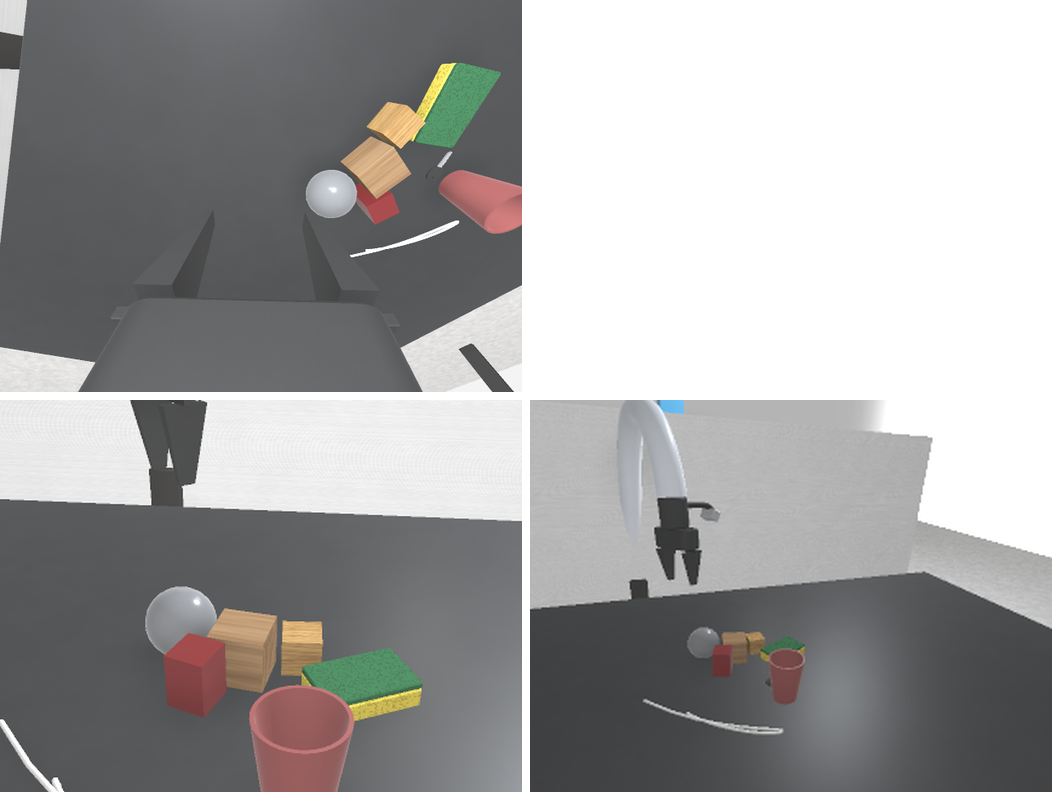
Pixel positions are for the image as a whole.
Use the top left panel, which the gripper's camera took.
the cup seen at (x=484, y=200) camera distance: 25.7 centimetres.
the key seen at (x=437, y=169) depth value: 30.5 centimetres.
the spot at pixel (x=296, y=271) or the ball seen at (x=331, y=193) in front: The ball seen at (x=331, y=193).
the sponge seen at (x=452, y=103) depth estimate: 23.5 centimetres.
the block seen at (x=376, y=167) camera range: 24.3 centimetres.
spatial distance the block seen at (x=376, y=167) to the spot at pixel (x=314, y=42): 15.7 centimetres.
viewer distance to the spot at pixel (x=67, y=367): 179.8 centimetres.
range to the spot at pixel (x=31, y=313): 41.7 centimetres.
